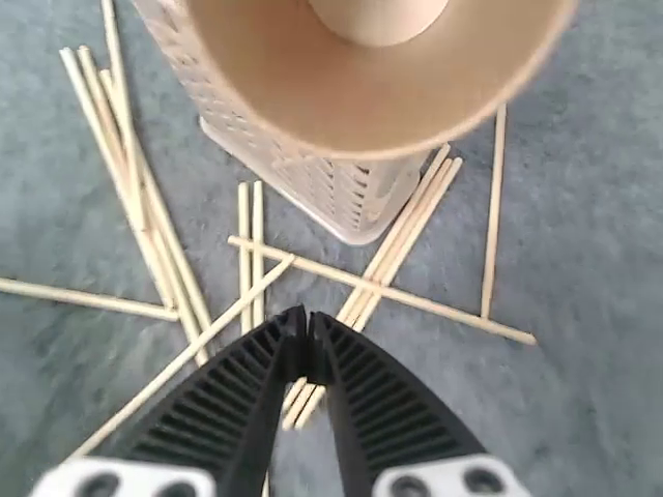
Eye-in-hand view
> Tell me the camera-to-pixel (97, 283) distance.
29.3 centimeters.
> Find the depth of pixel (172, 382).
27.9 centimeters.
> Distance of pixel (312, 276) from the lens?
29.3 centimeters.
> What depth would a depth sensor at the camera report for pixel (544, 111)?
32.2 centimeters.
